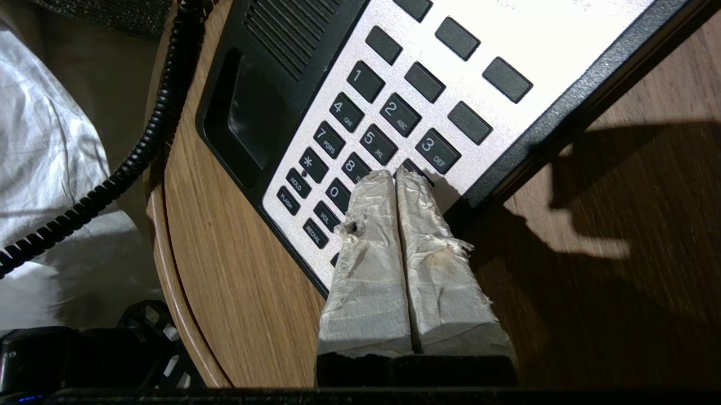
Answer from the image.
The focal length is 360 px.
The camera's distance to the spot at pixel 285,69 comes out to 18.2 centimeters.
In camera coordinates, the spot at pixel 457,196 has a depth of 14.6 centimeters.
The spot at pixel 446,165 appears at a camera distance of 14.6 centimeters.
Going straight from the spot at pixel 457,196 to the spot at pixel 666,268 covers 8.1 centimeters.
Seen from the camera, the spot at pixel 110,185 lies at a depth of 28.4 centimeters.
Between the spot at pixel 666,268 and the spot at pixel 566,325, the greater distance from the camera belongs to the spot at pixel 566,325.
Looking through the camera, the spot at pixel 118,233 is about 49.1 centimeters away.
